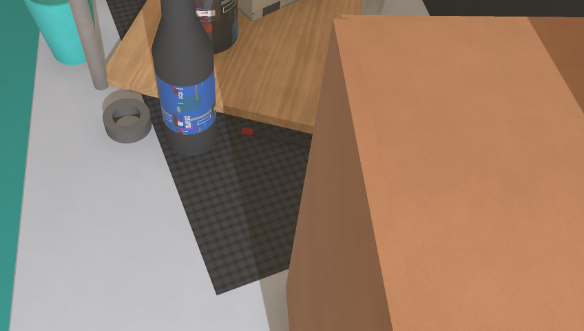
**What's the z-distance of point [13, 211] from the camera?**
156.3 cm.

**Tell me how far into the scene point [52, 89] sits, measured from the camera.**
68.4 cm.

**How far is point [158, 69] from where the picture was taken?**
54.3 cm.

**What is the direct line distance between point [158, 69] and point [52, 89]?**
21.7 cm.

